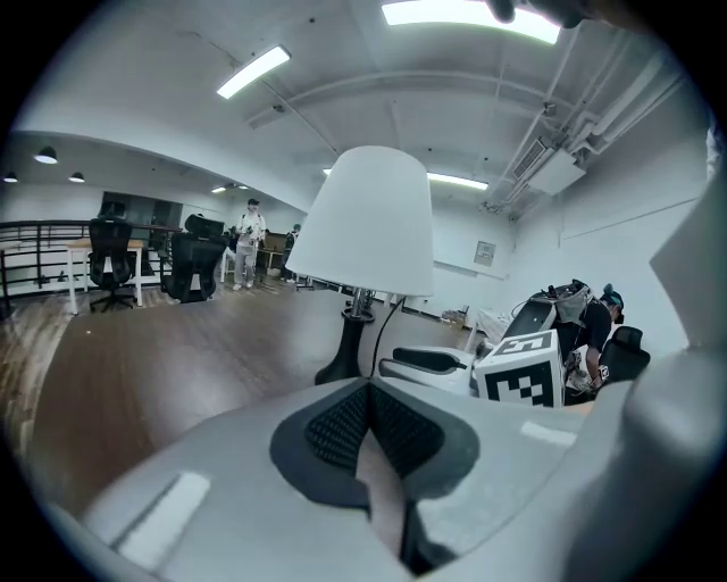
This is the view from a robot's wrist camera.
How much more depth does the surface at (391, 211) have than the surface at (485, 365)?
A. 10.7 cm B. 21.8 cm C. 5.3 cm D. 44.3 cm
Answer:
C
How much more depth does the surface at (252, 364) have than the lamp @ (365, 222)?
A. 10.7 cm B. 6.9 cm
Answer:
A
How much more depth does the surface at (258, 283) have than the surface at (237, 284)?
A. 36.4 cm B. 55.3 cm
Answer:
B
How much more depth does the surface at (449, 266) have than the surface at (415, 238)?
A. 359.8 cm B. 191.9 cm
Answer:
A
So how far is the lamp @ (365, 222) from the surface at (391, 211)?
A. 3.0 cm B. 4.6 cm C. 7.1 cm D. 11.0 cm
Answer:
A
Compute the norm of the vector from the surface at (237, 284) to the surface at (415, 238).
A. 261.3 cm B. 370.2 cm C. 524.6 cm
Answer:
B
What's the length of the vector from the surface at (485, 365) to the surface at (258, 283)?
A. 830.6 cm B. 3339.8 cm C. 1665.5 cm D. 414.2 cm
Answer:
D
